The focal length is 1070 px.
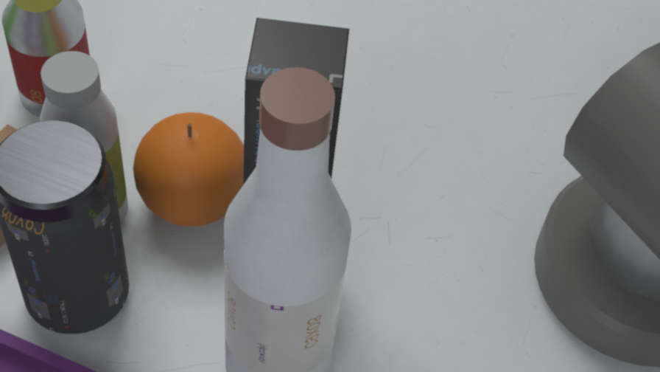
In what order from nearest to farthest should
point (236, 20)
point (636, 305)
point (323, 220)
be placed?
point (323, 220) → point (636, 305) → point (236, 20)

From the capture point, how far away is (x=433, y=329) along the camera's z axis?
0.63m

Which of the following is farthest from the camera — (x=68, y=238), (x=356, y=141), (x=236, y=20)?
(x=236, y=20)

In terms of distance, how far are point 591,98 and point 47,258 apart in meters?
0.29

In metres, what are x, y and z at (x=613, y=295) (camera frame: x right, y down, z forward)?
(0.164, 0.063, 0.614)

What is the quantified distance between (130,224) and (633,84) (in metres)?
0.31

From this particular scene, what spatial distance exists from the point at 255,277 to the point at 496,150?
281 mm

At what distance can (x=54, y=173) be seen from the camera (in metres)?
0.52

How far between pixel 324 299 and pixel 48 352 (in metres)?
0.18

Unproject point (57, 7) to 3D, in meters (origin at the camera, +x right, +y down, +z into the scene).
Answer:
(-0.165, -0.108, 0.646)

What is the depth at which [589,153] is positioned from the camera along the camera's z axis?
22.49 inches

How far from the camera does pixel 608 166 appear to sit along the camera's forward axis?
0.56m

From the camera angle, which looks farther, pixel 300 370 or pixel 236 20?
pixel 236 20

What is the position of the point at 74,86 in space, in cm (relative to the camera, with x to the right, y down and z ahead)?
(-13.4, -5.2, 56.0)

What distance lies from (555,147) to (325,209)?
29.7 centimetres

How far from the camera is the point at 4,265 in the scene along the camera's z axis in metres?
0.64

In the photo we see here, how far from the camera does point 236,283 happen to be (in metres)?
0.51

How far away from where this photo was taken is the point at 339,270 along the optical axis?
19.81 inches

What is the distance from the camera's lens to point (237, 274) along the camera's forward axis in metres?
0.50

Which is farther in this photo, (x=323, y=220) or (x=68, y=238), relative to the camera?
(x=68, y=238)

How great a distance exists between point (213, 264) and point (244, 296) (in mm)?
144

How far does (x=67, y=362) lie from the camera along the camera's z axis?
586mm
